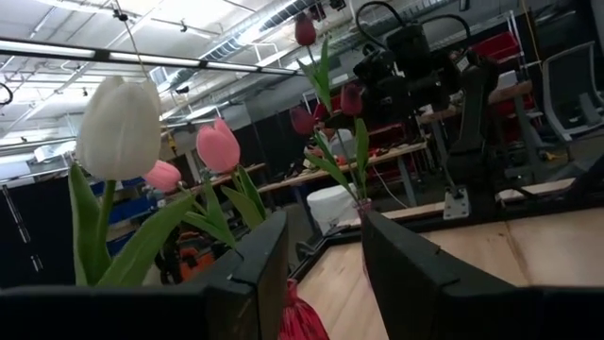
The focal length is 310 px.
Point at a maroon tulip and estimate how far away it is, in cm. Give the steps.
Position in the image: (303, 121)
Edges: (299, 107), (306, 134)
Span in pixels = √((306 - 299)² + (134 - 107)²) = 28 px
Real span ≈ 4.4 cm
Depth = focal length · real span / span in pixels = 310 · 4.4 / 28 = 48.7 cm
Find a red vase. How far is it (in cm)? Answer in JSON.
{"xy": [296, 317], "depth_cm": 38.0}
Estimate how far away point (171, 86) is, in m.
4.926
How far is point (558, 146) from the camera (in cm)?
261.3
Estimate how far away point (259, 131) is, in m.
4.414
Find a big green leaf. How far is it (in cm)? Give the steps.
Position in the image: (133, 261)
Edges: (135, 233), (159, 250)
Span in pixels = √((159 - 135)² + (250 - 233)²) = 29 px
Real span ≈ 1.3 cm
Depth = focal length · real span / span in pixels = 310 · 1.3 / 29 = 13.9 cm
